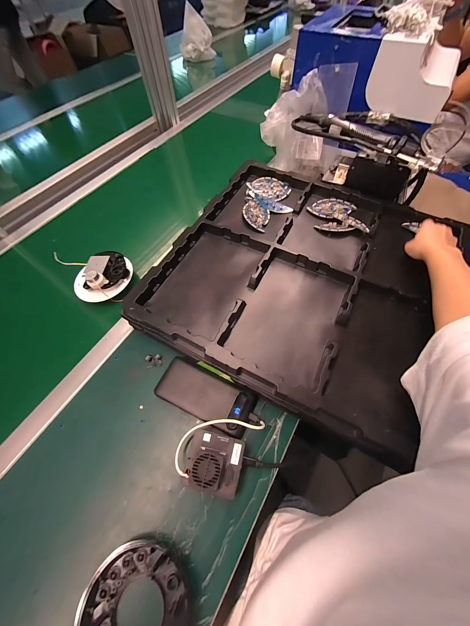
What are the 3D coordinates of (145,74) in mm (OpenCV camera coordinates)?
(-302, -807, 780)

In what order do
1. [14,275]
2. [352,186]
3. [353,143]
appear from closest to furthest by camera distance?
[353,143] < [352,186] < [14,275]

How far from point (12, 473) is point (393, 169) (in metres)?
0.863

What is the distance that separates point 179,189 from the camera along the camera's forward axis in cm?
112.8

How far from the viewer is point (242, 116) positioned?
0.905 metres

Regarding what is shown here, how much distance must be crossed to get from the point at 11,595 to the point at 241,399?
0.395 m

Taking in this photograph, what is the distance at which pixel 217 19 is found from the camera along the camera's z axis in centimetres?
157.8

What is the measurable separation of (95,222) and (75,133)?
6.166ft

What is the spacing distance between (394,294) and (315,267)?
0.140m

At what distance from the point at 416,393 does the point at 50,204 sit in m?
1.013

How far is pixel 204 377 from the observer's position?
1.299ft

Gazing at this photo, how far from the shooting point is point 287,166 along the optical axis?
2.066 ft

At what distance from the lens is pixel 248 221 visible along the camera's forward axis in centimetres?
50.9

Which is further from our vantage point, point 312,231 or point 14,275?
point 14,275

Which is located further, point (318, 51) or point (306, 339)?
point (318, 51)

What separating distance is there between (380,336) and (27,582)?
625 mm

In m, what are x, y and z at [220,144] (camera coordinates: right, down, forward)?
(-0.064, -0.721, 0.983)

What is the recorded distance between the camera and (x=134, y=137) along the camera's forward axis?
89.4cm

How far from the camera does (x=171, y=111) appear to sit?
848mm

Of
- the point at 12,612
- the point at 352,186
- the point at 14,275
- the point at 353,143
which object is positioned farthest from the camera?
the point at 14,275

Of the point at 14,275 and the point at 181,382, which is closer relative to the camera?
the point at 181,382

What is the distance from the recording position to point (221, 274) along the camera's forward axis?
44.9cm

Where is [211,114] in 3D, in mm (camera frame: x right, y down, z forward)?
(-91, -782, 909)
